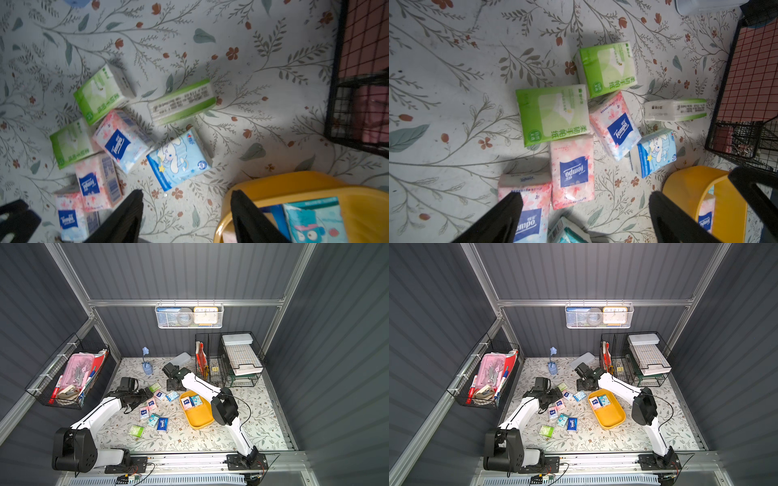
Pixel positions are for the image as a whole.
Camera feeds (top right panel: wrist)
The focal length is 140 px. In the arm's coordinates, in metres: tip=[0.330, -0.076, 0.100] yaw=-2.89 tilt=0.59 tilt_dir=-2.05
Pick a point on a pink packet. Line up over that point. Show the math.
Pink packet: pixel (571, 171)
Spot straight below the gripper: (561, 169)
Offset right in the image ≈ 0.011 m
Offset up in the image ≈ -0.004 m
Image right, in the arm's axes = (cos(yaw), sin(yaw)) = (cos(-2.89), sin(-2.89)) = (-0.969, -0.249)
Image up, in the arm's axes = (-sin(yaw), cos(yaw)) = (0.249, -0.969)
Move = offset right · image right + offset up · image up = 0.011 · (-0.969, -0.249) + (-0.004) · (0.249, -0.969) = (-0.012, 0.001) m
New position = tip + move = (0.330, -0.076) + (-0.012, 0.001) = (0.318, -0.075) m
Length of the move = √((-0.012)² + 0.001²) = 0.012 m
Lined up before the move (within 0.02 m)? 0.012 < 0.02, so yes
